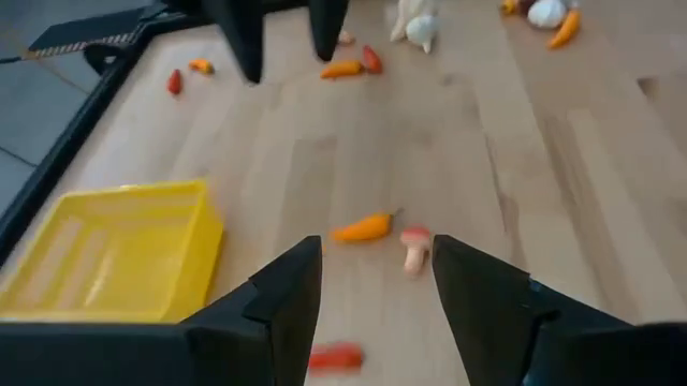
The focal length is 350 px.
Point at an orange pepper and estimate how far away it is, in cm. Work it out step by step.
Location: (363, 227)
Opposite edges: (337, 241), (393, 219)
Size in pixels = sqrt((393 - 337)^2 + (241 - 219)^2) = 60 px
Actual size: about 5.0 cm
Distance from the camera = focal length * actual size / size in pixels = 350 * 5.0 / 60 = 29.2 cm
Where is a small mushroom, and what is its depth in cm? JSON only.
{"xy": [414, 247], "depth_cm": 25.8}
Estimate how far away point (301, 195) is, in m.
0.327
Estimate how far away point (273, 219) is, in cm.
31.8
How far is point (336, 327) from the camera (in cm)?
25.1
